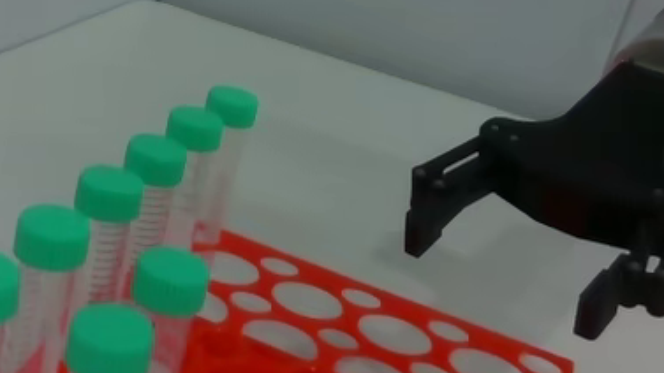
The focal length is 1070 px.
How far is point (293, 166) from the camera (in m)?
0.680
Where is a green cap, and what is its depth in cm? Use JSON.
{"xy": [111, 335], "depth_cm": 25.7}
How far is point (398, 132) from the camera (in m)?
0.780
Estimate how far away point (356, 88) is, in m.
0.853
